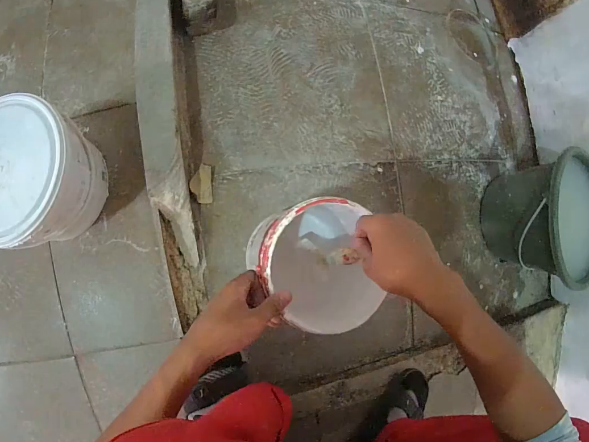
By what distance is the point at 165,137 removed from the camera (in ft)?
1.592

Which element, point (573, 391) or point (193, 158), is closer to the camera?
point (193, 158)

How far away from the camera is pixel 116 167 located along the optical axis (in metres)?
0.504

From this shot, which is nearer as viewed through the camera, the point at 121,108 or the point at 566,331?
the point at 121,108

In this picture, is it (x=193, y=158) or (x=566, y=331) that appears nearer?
(x=193, y=158)

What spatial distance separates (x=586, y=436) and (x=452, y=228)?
522 millimetres

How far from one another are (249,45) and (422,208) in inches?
18.68

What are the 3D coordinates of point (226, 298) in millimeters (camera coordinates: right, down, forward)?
(-77, 88, 386)

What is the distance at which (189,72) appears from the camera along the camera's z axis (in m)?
0.576

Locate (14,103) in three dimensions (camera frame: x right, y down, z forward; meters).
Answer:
(-0.322, -0.150, 0.294)

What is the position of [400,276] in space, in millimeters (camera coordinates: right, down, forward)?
(109, 56, 344)

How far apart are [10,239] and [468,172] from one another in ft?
2.798

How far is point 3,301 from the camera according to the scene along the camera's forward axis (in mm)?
437

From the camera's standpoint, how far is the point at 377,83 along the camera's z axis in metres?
0.685

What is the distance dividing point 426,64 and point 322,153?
35.8 cm

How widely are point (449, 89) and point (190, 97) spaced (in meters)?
0.576

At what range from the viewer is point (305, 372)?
60.8cm

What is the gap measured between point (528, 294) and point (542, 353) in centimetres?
17.1

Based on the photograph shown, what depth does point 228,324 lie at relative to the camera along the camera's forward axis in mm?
364

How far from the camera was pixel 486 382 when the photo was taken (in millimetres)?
281

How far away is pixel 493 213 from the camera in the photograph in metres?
0.753
